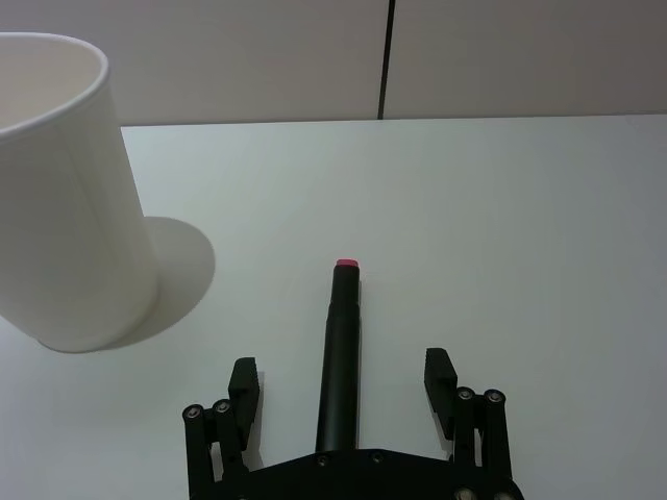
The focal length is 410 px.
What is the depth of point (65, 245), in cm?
14.5
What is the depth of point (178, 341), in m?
0.198
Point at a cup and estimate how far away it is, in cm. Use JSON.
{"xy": [77, 257], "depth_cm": 15.2}
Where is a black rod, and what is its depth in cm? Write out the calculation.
Pixel: (339, 393)
Edges: (325, 355), (358, 356)
Size in the image = √((358 - 325)² + (356 - 355)²) = 33 px
True size ≈ 1.4 cm
Distance = focal length · true size / size in the image = 410 · 1.4 / 33 = 17.4 cm
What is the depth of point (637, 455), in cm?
16.2
